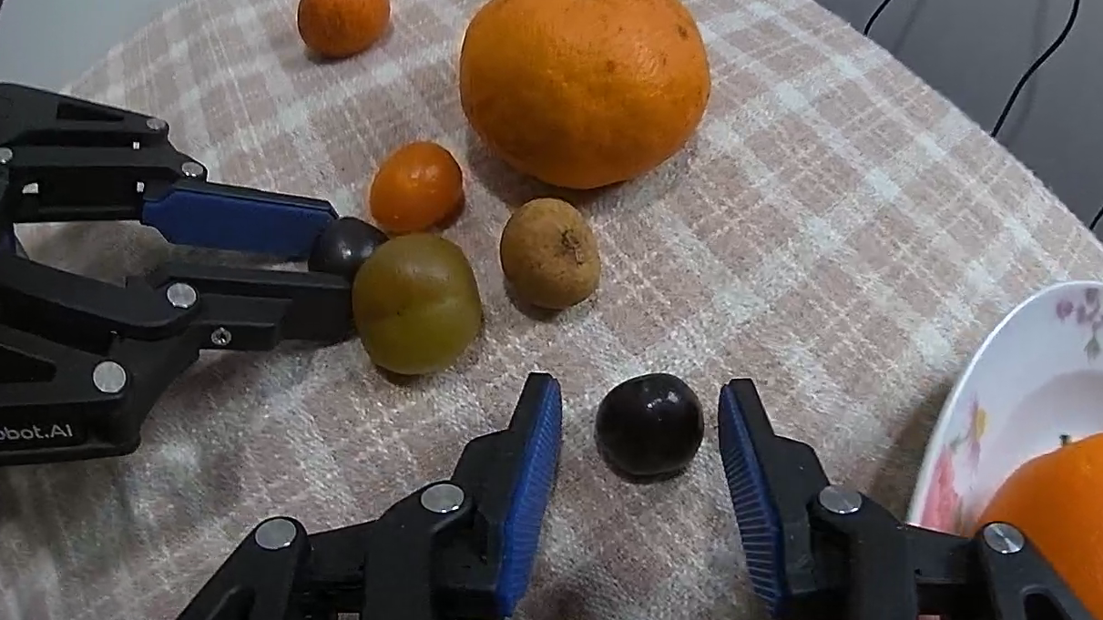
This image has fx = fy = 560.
> With y measured upward from the image's bottom edge, which of the orange near column 586, row 72 or the brown fruit near column 546, row 249 comes first when sorting by y descending?
The orange.
> Which would leave less of the scene visible when the robot holds it up to its camera, the orange near column 586, row 72 or the brown fruit near column 546, row 249?
The orange.
> To slip past the floral plate near column 1082, row 360 without contact, should the gripper travel along the left or right part of the frame?
Left.
